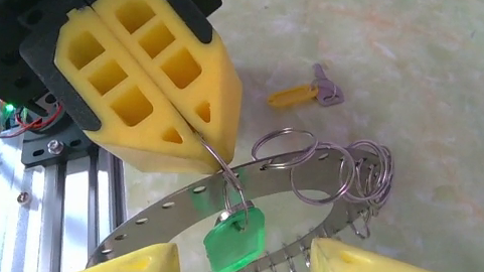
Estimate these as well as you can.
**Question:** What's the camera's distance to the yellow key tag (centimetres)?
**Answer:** 36.5cm

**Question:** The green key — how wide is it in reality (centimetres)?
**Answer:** 2.2cm

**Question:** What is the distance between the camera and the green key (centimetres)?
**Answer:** 12.8cm

